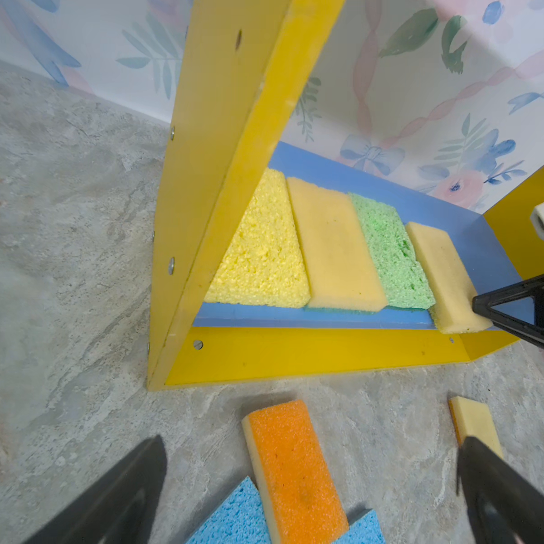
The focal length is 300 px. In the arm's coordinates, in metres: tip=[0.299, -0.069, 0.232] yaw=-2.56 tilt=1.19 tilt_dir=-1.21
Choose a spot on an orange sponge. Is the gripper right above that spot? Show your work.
Orange sponge: at (294, 470)
Where the gripper would land: (178, 508)
Offset right in the image ≈ 0.090 m
Offset up in the image ≈ 0.027 m
Image right, in the arm's axes = (cos(yaw), sin(yaw)) = (cos(-2.56), sin(-2.56)) = (-0.836, -0.549)
Image up, in the arm's axes = (-sin(yaw), cos(yaw)) = (0.549, -0.836)
Move = offset right × image right + offset up × image up = 0.090 × (-0.836, -0.549) + 0.027 × (0.549, -0.836) = (-0.060, -0.072) m
New position = tip + move = (0.299, -0.069) + (-0.060, -0.072) = (0.239, -0.141) m
Distance to move = √((-0.060)² + (-0.072)²) = 0.094 m
Lined up (within 0.02 m)? 0.094 ≥ 0.02, so no
